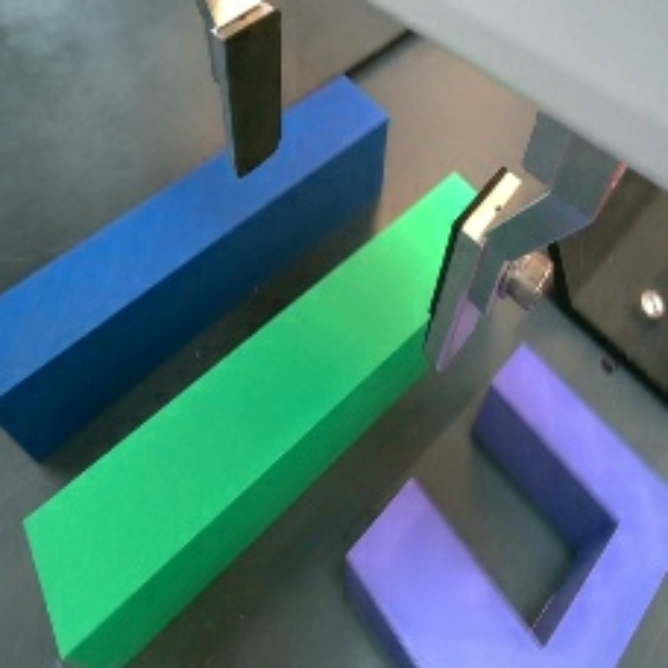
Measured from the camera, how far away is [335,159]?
0.22 meters

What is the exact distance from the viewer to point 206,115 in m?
0.26

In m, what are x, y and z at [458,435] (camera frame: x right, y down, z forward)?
(0.053, 0.032, 0.198)

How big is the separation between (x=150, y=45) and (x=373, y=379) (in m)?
0.18

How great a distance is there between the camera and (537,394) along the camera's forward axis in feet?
0.56

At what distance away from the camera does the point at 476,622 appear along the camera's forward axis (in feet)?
0.45

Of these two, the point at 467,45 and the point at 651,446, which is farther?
the point at 651,446

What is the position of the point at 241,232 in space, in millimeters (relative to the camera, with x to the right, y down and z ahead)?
(-41, -34, 201)

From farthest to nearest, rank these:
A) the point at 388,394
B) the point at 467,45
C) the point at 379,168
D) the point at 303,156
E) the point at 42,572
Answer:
the point at 379,168, the point at 303,156, the point at 388,394, the point at 42,572, the point at 467,45

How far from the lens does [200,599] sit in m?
0.17

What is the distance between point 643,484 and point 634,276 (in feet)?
0.33

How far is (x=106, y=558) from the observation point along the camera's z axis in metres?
0.14

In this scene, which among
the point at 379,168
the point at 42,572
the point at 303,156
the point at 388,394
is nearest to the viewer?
the point at 42,572

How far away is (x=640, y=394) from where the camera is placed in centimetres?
20.8

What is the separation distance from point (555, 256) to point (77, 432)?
223mm

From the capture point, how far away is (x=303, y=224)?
0.23 metres

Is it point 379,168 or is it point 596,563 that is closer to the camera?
point 596,563

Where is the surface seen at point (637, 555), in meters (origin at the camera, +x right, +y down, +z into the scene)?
(0.095, 0.052, 0.148)

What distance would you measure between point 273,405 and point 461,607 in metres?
0.08

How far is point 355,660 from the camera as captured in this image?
6.29 inches

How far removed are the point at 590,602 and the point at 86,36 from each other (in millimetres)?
279

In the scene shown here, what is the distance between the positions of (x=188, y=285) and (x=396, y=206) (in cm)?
12.1

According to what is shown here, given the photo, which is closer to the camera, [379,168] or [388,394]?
[388,394]
